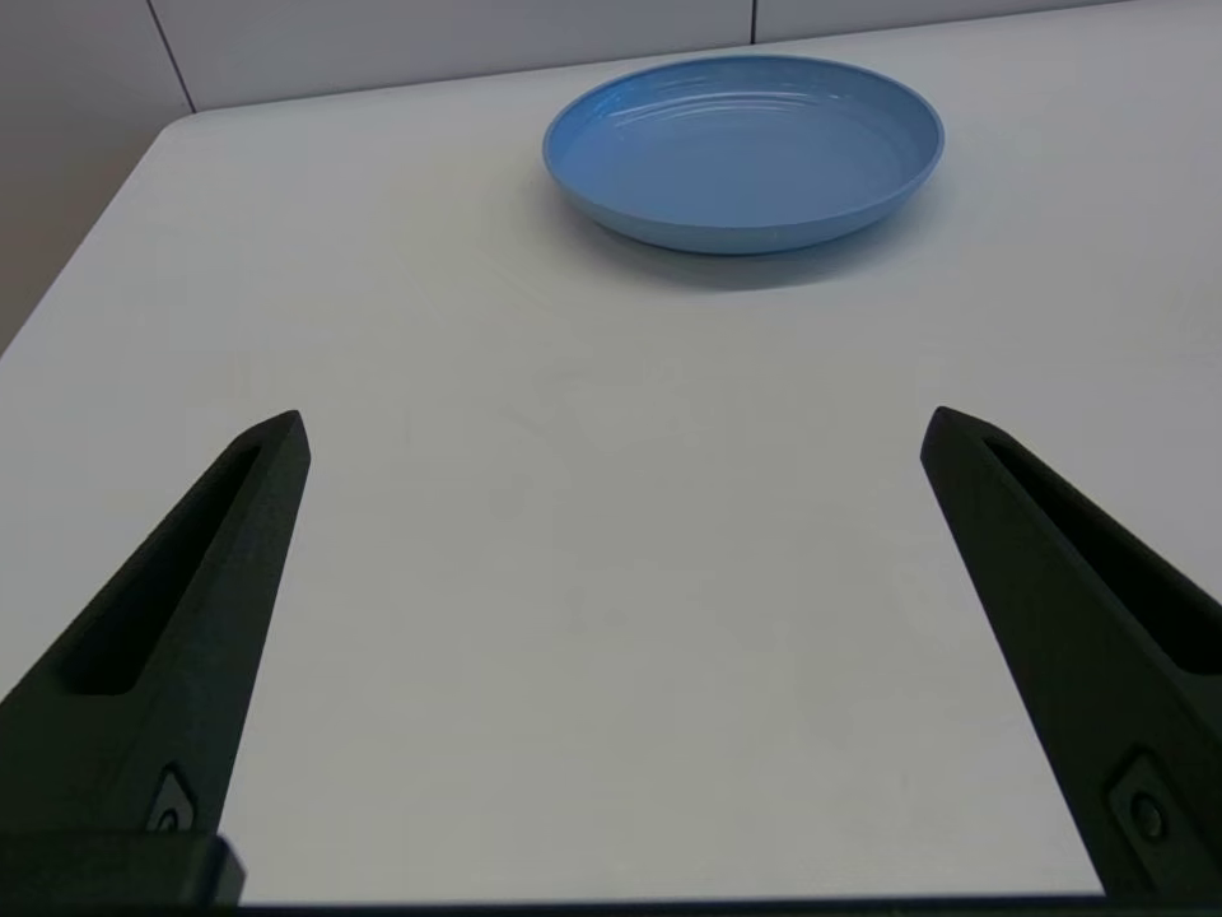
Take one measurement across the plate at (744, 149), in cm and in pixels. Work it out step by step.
Physical size ≈ 19.7 cm
Opposite edges: (544, 155), (941, 155)
Size in pixels = 941 - 544 = 397 px
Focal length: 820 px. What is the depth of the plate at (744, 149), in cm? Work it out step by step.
Depth = focal length · physical size / size in pixels = 820 · 19.7 / 397 = 40.7 cm
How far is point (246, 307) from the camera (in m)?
0.40
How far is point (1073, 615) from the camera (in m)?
0.09
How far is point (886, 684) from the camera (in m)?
0.23
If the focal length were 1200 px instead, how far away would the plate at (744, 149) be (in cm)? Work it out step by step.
Depth = focal length · physical size / size in pixels = 1200 · 19.7 / 397 = 59.5 cm
